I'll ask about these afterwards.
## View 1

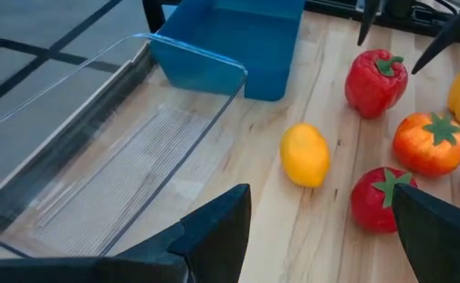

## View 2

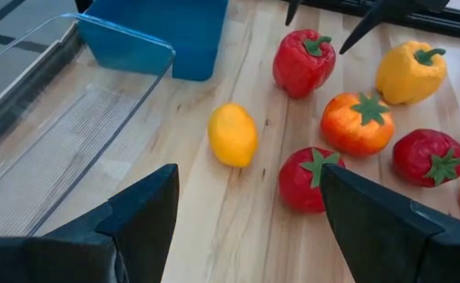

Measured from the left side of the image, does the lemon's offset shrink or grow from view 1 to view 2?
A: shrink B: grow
A: shrink
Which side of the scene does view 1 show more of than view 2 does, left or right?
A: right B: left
B: left
